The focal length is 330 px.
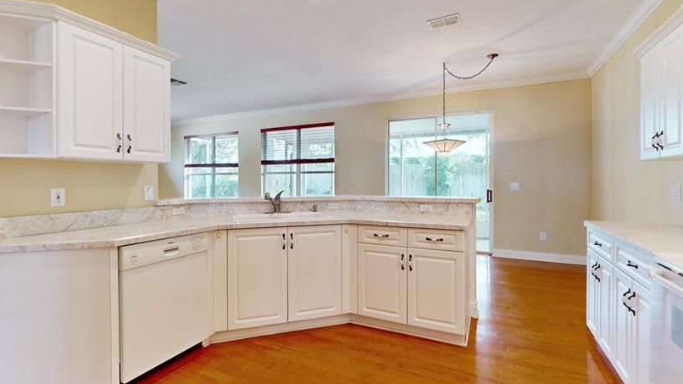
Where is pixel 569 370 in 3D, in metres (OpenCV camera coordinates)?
(1.43, 1.12, 2.14)

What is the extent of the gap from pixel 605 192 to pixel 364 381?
12.7 feet

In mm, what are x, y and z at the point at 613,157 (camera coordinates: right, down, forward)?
(3113, -409, 3812)

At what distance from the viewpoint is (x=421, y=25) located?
10.4 feet

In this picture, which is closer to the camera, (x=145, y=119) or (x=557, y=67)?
(x=145, y=119)

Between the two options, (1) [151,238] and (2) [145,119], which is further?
(2) [145,119]

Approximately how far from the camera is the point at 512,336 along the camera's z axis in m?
2.59

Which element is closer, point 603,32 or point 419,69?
point 603,32

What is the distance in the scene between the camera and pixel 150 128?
2.31 metres

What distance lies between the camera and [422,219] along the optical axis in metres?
2.63

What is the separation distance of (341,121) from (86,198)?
4801mm

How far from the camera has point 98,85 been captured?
1972 mm

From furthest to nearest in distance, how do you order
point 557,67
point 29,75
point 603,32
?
point 557,67 → point 603,32 → point 29,75

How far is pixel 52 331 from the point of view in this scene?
1664 millimetres

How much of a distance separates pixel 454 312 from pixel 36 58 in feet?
10.2

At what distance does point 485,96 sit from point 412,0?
300cm

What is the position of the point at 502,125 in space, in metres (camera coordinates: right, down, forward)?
(2.48, -1.04, 5.09)

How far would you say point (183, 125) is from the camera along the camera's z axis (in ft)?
26.4

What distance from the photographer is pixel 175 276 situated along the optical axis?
2.09 metres

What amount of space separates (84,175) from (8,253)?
2.36 ft

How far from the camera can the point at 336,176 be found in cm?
655

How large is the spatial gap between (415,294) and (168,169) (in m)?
7.71

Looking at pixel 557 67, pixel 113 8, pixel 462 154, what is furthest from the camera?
pixel 462 154
